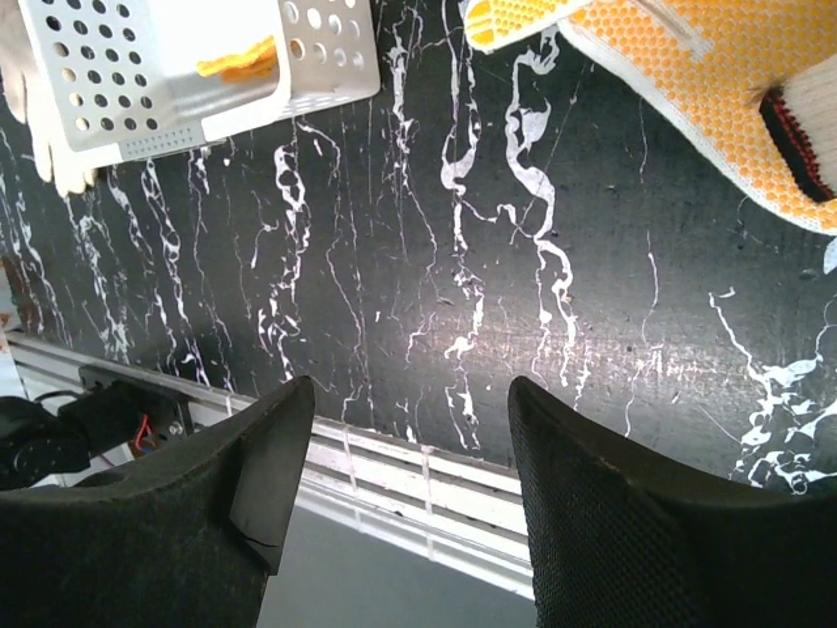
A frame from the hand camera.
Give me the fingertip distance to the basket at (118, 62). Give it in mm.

about 346 mm

